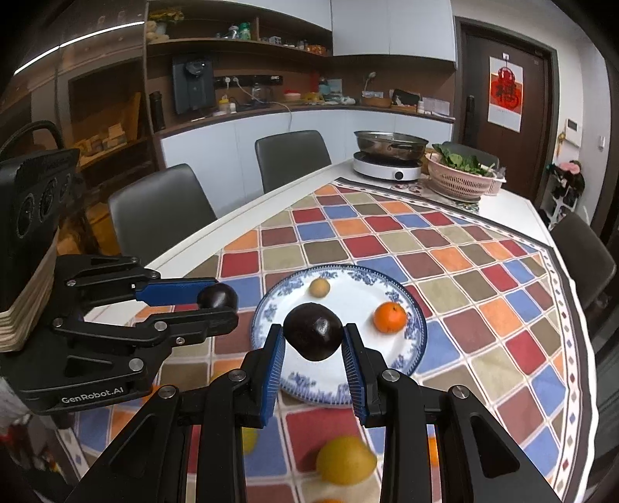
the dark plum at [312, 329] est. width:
0.029 m
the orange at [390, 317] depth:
0.267 m
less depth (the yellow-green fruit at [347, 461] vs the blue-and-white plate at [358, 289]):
the yellow-green fruit
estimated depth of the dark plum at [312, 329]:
0.109 m
